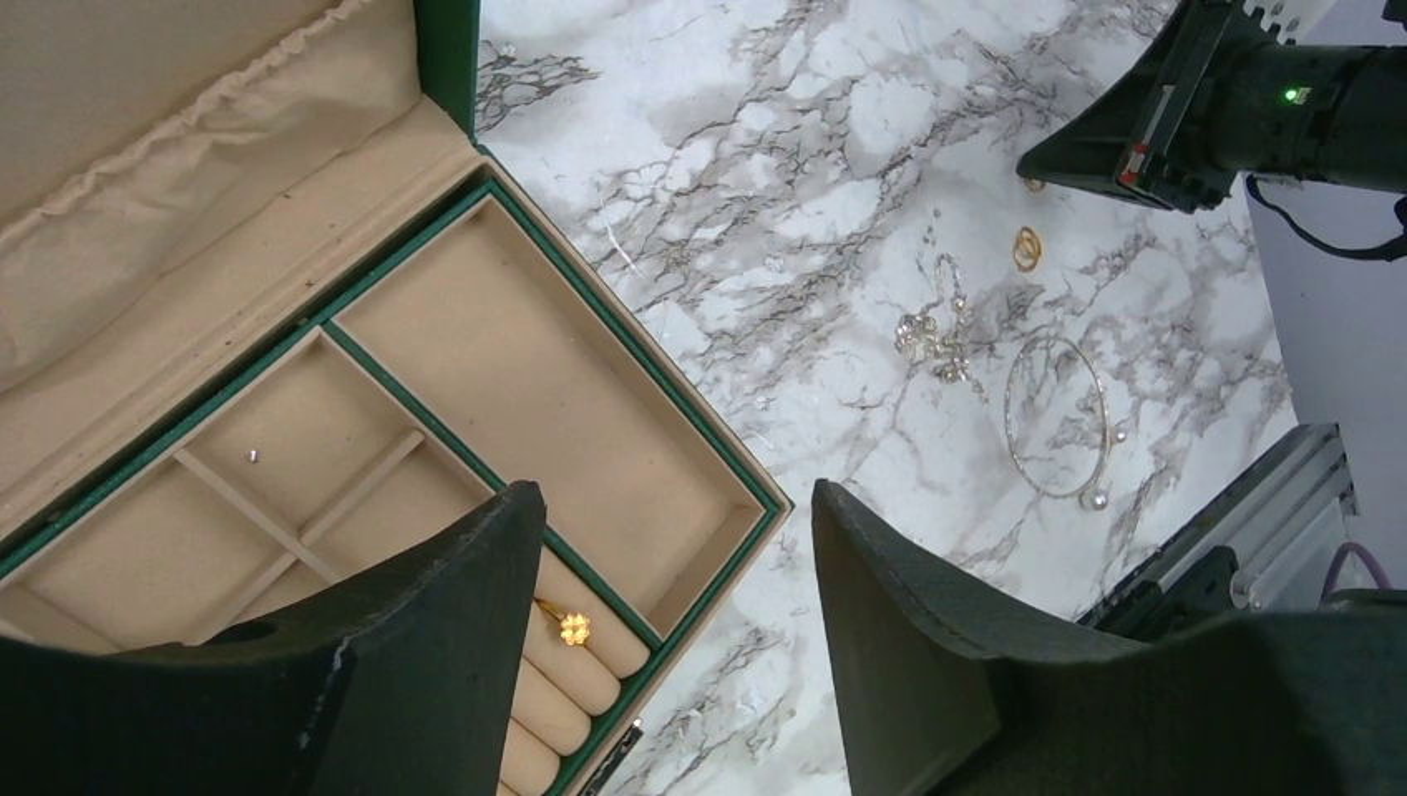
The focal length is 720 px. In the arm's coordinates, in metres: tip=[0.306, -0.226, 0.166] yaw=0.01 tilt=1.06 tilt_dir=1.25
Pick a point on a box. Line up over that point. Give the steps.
Box: pixel (319, 344)
Going straight down, the gripper lands at: (494, 490)
Error right in the picture: about -0.065 m
Error up in the picture: about 0.043 m
Picture right, in the arm's axes = (cos(yaw), sin(yaw)) = (cos(0.01), sin(0.01)) = (1.000, 0.010)
Picture up, in the arm's axes = (-sin(yaw), cos(yaw)) = (-0.010, 1.000)
Move = error right * picture right + error up * picture up = -0.065 * (1.000, 0.010) + 0.043 * (-0.010, 1.000) = (-0.065, 0.042) m
Target = tip + move = (0.306, -0.226) + (-0.065, 0.042) = (0.241, -0.184) m
Length of the move = sqrt((-0.065)^2 + 0.042^2) = 0.077 m
Lined up before moving (within 0.02 m)? 0.077 >= 0.02, so no
